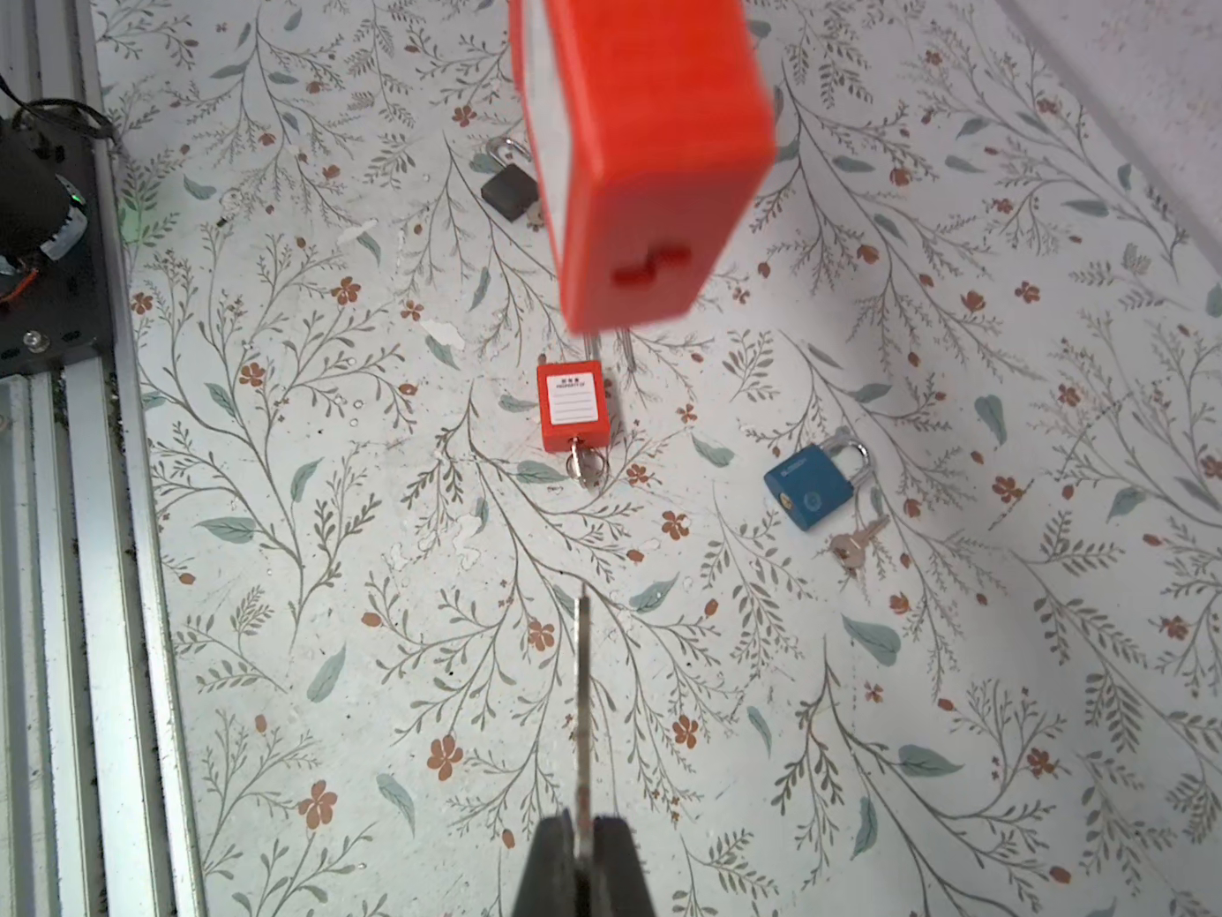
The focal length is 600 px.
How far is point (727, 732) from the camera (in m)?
0.307
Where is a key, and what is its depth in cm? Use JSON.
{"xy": [847, 545], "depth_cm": 33.9}
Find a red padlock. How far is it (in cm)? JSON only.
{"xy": [640, 86], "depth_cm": 5.9}
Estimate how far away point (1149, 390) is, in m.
0.379
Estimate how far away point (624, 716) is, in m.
0.308
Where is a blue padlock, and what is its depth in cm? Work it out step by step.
Position in the image: (812, 487)
Endpoints: (803, 448), (843, 504)
Size in pixels = sqrt((843 - 803)**2 + (504 - 448)**2) = 69 px
Actual size ~ 3.7 cm
Depth = focal length * actual size / size in pixels = 600 * 3.7 / 69 = 32.2 cm
